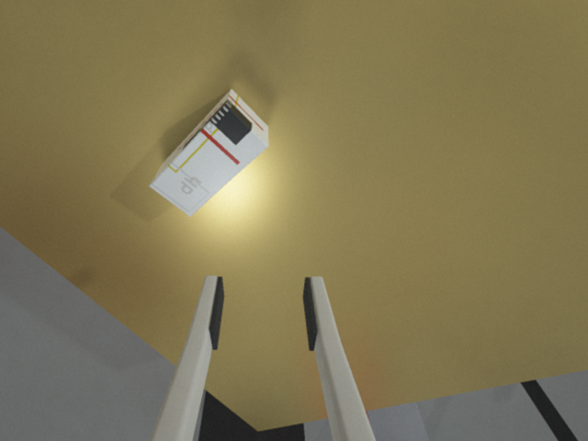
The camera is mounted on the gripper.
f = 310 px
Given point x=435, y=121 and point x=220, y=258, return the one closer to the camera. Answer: point x=435, y=121
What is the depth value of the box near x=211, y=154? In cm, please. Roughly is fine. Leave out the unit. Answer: 20
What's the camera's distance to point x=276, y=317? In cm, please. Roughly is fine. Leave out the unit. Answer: 37
